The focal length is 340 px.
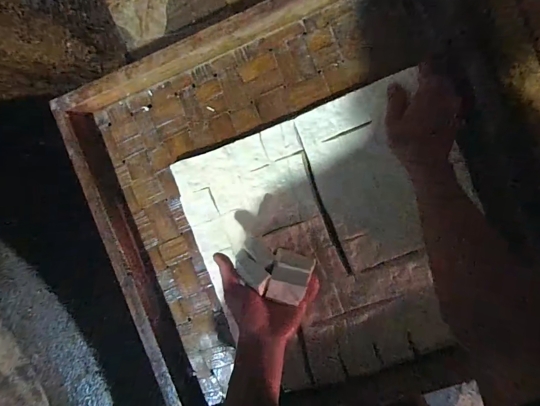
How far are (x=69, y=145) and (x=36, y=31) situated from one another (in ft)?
1.53

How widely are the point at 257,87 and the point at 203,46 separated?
0.320 feet

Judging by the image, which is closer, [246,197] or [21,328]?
[246,197]

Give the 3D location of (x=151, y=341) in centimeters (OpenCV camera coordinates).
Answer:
(-18.6, 21.7, 51.6)

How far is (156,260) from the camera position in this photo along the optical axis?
551 mm

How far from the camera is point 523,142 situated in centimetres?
45.4

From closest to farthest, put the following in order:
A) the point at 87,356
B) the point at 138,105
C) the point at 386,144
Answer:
the point at 386,144, the point at 138,105, the point at 87,356

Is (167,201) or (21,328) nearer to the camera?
(167,201)

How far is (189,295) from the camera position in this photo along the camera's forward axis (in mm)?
550

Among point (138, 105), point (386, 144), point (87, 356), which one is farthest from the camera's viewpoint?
point (87, 356)

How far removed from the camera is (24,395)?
32.83 inches

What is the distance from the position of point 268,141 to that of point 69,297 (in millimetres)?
460

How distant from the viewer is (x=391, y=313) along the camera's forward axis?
50.5 centimetres

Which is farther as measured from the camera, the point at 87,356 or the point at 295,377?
the point at 87,356

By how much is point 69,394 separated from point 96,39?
2.710 feet

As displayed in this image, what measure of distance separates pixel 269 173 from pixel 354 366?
1.079 feet

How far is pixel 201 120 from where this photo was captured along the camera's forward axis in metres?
0.54

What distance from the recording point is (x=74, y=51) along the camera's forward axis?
0.88 meters

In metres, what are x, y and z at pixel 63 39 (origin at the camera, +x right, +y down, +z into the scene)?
(-0.512, -0.405, 0.835)

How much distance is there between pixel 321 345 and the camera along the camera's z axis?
0.52m

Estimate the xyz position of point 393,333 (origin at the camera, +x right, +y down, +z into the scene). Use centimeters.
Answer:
(18.7, 19.7, 50.7)

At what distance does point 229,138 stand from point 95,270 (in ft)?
1.20

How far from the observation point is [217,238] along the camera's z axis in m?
0.53
